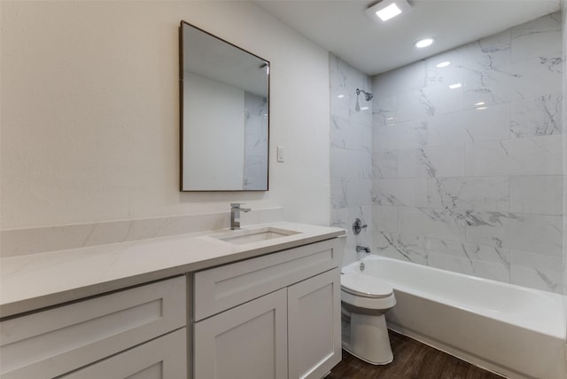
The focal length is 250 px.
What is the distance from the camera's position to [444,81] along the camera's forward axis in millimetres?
2311

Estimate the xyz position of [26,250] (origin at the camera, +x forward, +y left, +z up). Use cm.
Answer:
(94, 96, -23)

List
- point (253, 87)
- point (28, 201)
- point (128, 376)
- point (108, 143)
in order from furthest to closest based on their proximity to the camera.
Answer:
point (253, 87) → point (108, 143) → point (28, 201) → point (128, 376)

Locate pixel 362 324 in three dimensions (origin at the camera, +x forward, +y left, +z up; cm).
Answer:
(176, -55, -94)

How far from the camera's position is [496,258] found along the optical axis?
6.72 ft

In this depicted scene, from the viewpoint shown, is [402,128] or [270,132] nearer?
[270,132]

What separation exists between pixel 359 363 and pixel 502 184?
1765 millimetres

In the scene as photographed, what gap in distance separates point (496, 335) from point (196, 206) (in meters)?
1.98

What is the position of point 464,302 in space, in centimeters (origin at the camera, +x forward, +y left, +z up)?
(212, -152, -94)

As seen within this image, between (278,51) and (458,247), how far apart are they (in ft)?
7.28

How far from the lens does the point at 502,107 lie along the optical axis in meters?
2.02

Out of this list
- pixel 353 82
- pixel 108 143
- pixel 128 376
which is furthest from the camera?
pixel 353 82

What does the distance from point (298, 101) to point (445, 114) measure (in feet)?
4.58

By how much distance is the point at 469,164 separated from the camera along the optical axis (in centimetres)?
218

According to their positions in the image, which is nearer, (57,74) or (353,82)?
(57,74)

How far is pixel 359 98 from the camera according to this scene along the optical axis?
2.62 meters

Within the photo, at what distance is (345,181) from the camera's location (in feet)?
7.98

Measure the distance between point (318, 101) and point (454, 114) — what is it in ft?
4.04

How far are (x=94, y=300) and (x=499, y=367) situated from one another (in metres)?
2.22

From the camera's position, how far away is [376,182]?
278 cm

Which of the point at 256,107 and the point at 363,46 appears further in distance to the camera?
the point at 363,46

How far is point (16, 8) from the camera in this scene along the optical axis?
3.08ft

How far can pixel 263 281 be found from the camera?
1099 millimetres
